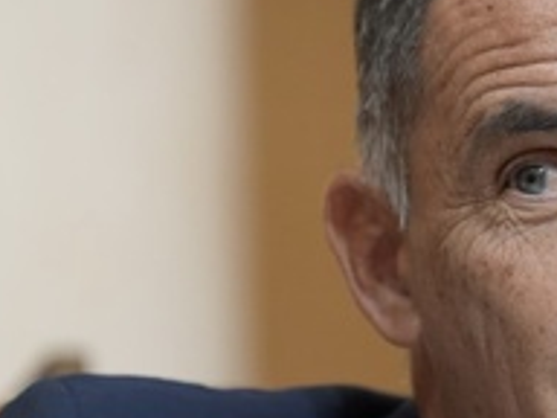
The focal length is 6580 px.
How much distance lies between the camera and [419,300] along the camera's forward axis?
640cm

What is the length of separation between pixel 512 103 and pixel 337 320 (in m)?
11.0

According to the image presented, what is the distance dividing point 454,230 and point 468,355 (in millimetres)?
120

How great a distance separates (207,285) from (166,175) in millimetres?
312

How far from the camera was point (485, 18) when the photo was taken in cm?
620

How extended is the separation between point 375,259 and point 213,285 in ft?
16.0

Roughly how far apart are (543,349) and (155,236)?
5.18 meters

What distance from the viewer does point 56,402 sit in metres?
6.22

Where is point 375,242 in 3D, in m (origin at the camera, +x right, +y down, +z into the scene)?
(0.10, 0.03, 6.61)

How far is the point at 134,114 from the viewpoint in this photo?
11.2 m

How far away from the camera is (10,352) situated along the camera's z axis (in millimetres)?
10901

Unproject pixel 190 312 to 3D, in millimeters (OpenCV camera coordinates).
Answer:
(-154, 179, 11445)

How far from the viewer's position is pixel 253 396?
6.58 meters

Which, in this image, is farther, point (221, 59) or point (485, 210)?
point (221, 59)

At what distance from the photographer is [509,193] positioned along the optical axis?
242 inches

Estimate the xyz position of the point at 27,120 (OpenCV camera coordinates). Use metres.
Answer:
(-0.41, -0.14, 10.80)

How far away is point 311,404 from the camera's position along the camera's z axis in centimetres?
663

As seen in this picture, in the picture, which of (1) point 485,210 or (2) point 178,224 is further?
(2) point 178,224

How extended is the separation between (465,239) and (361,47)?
0.45 m

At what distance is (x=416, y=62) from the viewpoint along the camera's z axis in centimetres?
635
